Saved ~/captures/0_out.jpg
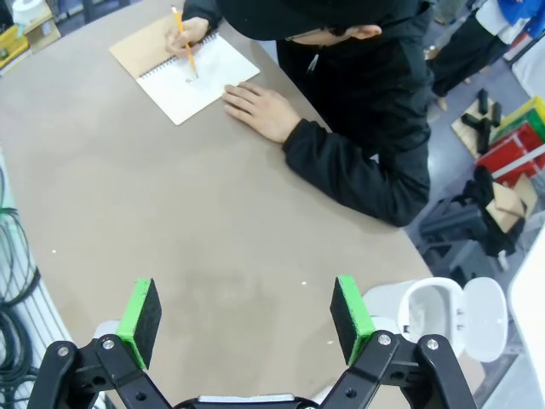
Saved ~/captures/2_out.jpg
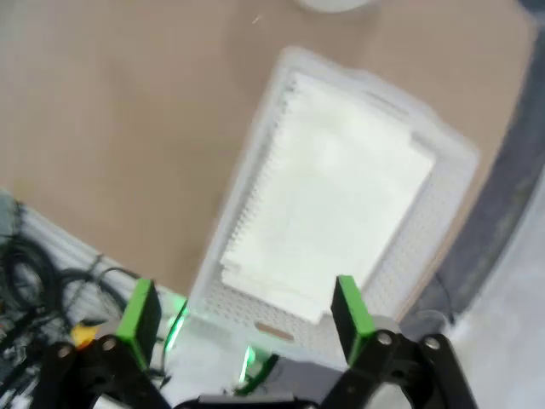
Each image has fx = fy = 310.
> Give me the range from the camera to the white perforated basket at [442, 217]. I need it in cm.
28.7 cm
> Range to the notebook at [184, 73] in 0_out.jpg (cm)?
55.8 cm
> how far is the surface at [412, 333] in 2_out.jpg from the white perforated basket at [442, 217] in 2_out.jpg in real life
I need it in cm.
141.0 cm
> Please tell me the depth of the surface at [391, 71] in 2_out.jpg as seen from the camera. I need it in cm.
31.2 cm
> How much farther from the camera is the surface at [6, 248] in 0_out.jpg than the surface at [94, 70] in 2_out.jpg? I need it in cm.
19.8 cm
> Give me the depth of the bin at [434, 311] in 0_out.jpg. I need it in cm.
44.8 cm
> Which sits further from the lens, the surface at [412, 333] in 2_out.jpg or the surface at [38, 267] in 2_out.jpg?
The surface at [412, 333] in 2_out.jpg
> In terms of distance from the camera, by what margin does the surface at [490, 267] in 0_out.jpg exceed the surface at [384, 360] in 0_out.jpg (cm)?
106.4 cm
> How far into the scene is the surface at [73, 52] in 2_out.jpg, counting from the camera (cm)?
31.0 cm
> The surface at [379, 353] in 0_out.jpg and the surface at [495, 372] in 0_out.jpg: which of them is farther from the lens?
The surface at [495, 372] in 0_out.jpg
